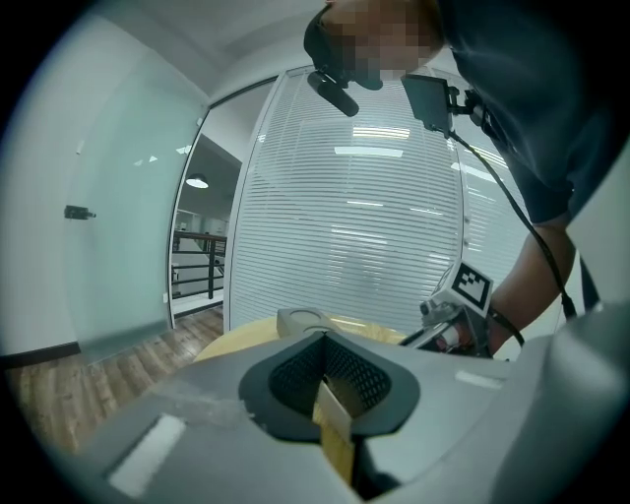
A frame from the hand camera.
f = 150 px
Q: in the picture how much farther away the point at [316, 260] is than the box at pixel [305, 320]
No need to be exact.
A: About 35 cm
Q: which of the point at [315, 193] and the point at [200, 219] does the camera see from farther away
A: The point at [200, 219]
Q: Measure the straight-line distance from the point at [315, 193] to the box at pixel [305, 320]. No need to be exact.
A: About 56 cm
